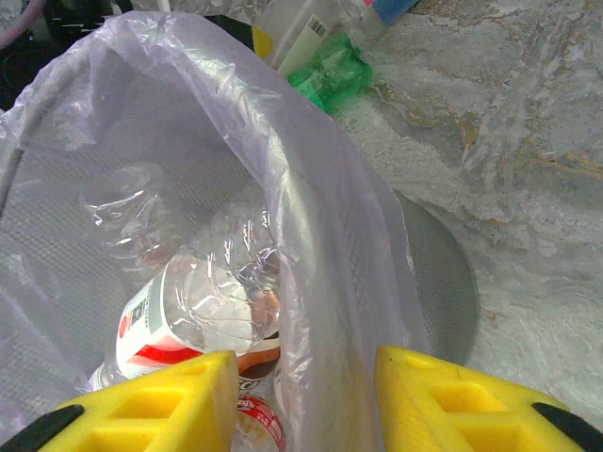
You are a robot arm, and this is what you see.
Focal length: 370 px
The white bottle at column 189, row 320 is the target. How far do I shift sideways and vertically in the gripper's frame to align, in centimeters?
5.6 cm left, then 4.7 cm down
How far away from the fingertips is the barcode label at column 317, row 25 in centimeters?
39.8 cm
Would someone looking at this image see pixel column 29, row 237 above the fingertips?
yes
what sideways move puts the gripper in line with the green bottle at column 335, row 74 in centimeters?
3.3 cm right
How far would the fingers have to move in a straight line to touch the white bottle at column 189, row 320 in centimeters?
10.5 cm
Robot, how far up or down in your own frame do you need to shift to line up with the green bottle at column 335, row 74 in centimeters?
5.3 cm up
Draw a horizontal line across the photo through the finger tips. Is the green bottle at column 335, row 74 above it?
yes
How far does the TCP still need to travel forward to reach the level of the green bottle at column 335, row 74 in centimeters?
32.6 cm
